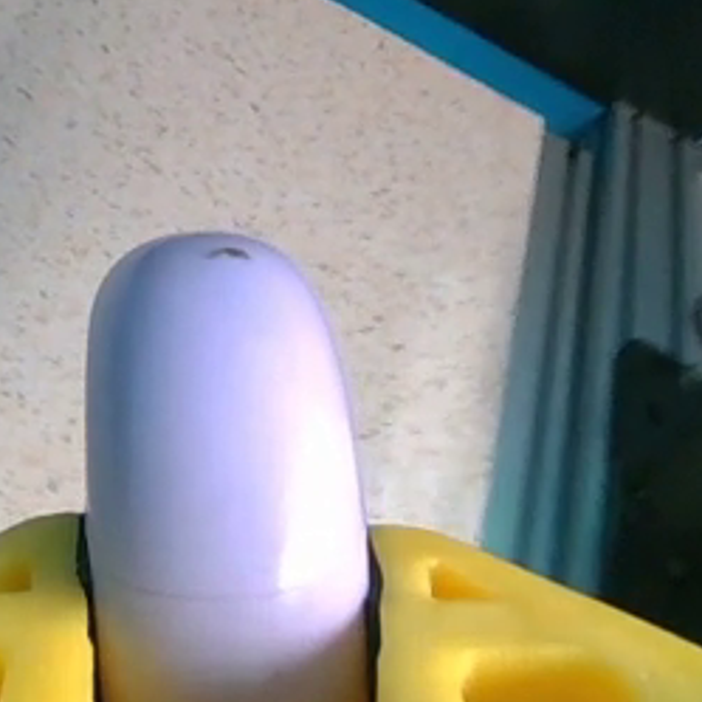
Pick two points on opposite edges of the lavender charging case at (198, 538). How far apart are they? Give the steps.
Real size ≈ 1.9 cm
Endpoints: (90, 548), (368, 524)
Size in the image = √((368 - 90)² + (548 - 524)²) = 279 px
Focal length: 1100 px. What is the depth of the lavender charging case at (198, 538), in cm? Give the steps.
Depth = focal length · real size / size in the image = 1100 · 1.9 / 279 = 7.5 cm
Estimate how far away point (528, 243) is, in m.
0.586
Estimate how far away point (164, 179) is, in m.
0.492
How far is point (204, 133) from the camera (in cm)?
52.3
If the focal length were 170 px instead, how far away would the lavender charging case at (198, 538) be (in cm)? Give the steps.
Depth = focal length · real size / size in the image = 170 · 1.9 / 279 = 1.2 cm
